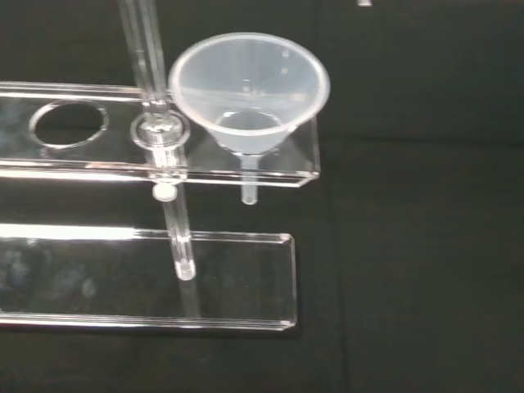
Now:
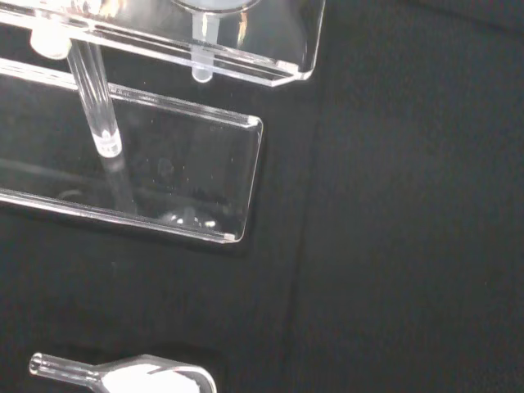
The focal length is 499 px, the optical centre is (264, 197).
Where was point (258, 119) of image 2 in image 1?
[288, 235]
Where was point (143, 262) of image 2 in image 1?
[223, 353]
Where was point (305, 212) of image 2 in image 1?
[339, 296]
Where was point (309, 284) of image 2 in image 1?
[355, 350]
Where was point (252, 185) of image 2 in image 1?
[294, 283]
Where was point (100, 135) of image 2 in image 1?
[180, 262]
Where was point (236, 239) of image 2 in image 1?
[290, 323]
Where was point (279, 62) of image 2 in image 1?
[297, 171]
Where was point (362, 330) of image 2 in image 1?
[406, 380]
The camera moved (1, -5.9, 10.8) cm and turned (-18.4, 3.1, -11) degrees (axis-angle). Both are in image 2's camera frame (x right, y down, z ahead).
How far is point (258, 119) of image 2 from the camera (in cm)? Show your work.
In image 1: (288, 235)
Lens distortion: small
Without the rotation = (288, 235) rotated by (18.4, -3.1, 11) degrees = (269, 75)
Shift in y = 75 − 119 = -44 px
Pixels from centre = 75 − 197 = -122 px
Depth = (focal length × move down − pixels from centre × move ahead) / shift = (499 × (-5.9) − (-122) × 10.8) / (-44) = (-2944.1 − (-1317.6)) / (-44) = -1626.5 / (-44) = 37.0 cm
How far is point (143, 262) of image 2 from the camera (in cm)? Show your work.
In image 1: (223, 353)
Lens distortion: small
Without the rotation = (223, 353) rotated by (18.4, -3.1, 11) degrees = (185, 177)
Shift in y = 177 − 262 = -85 px
Pixels from centre = 177 − 197 = -20 px
Depth = (focal length × move down − pixels from centre × move ahead) / shift = (499 × (-5.9) − (-20) × 10.8) / (-85) = (-2944.1 − (-216)) / (-85) = -2728.1 / (-85) = 32.1 cm
